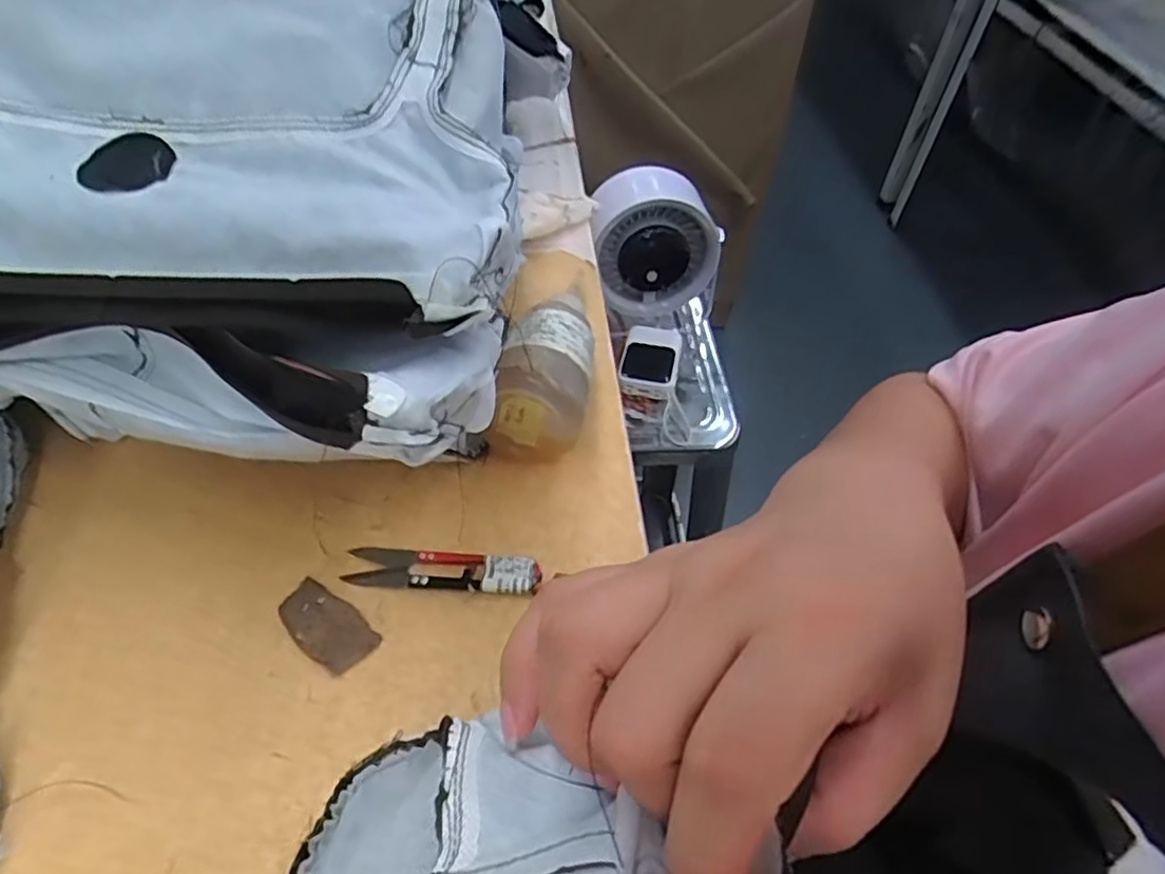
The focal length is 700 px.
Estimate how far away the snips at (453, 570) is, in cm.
37.3
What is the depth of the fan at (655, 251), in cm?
80.7
